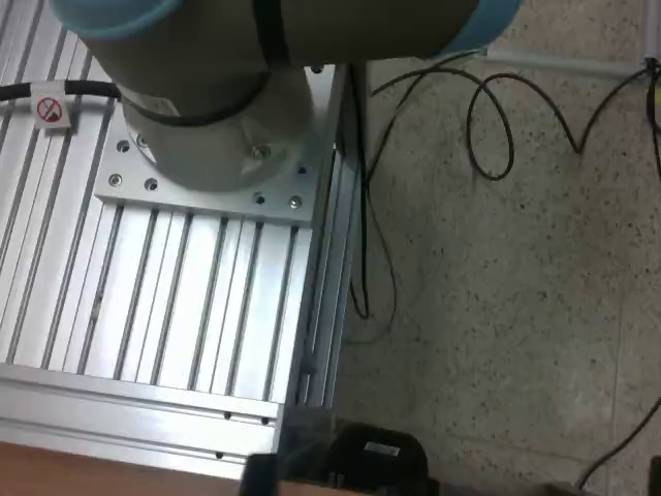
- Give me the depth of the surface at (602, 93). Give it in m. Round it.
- 1.40 metres
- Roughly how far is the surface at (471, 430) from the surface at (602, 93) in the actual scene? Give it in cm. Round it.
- 78 centimetres
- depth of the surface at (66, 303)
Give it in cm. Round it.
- 52 centimetres
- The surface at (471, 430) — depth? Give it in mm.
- 1239 millimetres
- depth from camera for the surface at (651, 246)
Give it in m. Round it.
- 1.31 metres
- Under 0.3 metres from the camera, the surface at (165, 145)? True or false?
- false
